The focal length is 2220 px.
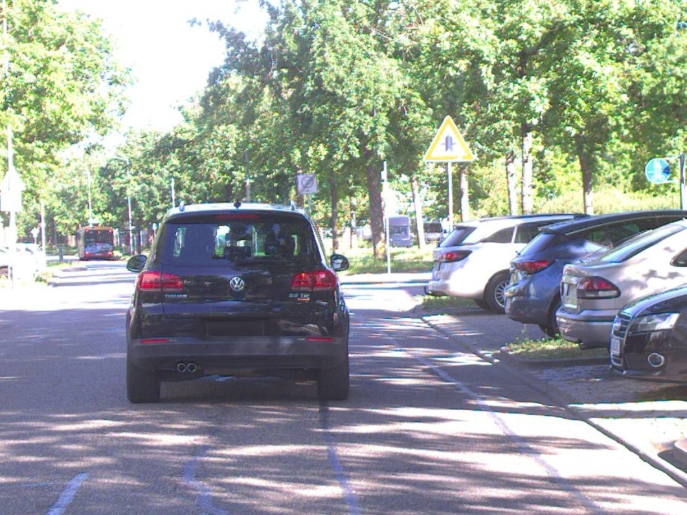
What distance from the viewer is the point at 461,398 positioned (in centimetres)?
1866

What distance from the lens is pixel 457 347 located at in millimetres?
25992

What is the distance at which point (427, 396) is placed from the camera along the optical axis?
18.9 m

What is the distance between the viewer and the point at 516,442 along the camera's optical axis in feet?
49.5

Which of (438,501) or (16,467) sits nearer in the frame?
(438,501)

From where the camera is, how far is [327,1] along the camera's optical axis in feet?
206

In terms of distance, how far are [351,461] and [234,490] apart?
1861mm

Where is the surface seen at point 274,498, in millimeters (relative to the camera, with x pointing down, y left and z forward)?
(1312, 379, 12173)

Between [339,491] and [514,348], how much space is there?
13022 millimetres

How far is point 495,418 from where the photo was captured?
16.9 metres

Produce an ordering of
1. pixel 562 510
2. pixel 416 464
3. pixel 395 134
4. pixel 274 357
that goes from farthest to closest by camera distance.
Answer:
pixel 395 134
pixel 274 357
pixel 416 464
pixel 562 510

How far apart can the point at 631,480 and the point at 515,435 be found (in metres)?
2.74

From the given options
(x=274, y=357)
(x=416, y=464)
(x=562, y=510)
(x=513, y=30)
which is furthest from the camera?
(x=513, y=30)

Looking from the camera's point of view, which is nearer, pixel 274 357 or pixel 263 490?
pixel 263 490

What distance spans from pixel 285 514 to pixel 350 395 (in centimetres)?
643

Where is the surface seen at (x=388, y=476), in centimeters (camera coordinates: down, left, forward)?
(129, -26, 1315)

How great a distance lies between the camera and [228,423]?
16.7 metres

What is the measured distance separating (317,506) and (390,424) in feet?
15.3

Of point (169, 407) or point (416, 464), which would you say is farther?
point (169, 407)

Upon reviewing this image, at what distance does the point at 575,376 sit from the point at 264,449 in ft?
22.2

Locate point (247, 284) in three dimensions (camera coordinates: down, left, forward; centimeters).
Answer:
(21, 75, 1731)

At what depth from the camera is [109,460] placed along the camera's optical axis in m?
14.1

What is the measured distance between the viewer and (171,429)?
16112mm
